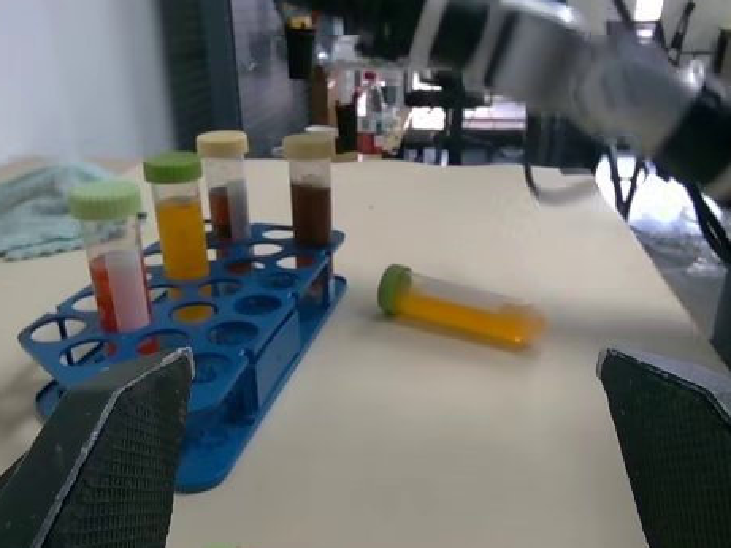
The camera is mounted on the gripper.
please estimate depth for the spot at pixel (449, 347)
Approx. 0.397 m.
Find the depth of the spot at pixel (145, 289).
Approx. 0.326 m.
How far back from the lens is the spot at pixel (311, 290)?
Approx. 0.432 m.
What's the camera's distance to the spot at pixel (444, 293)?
Approx. 0.414 m.
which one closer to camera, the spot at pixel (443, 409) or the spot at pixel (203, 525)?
The spot at pixel (203, 525).
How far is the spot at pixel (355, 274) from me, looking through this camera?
Approx. 0.507 m.
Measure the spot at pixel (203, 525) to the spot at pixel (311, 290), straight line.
Approx. 0.203 m.
